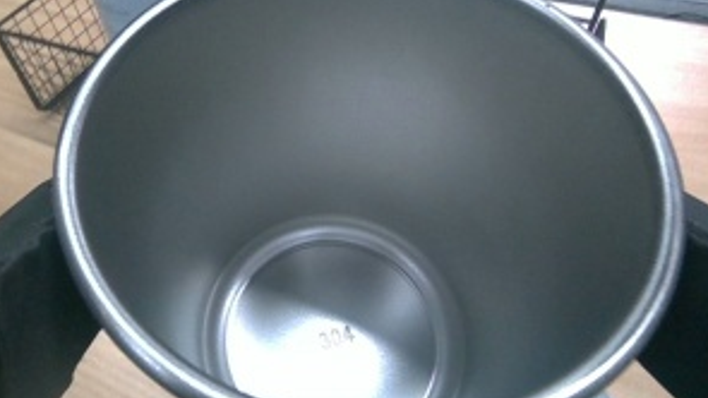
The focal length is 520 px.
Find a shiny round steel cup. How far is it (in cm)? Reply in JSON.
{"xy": [370, 195], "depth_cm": 12.3}
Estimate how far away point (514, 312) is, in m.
0.094
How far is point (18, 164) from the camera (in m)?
0.379
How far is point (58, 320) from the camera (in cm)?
7.1
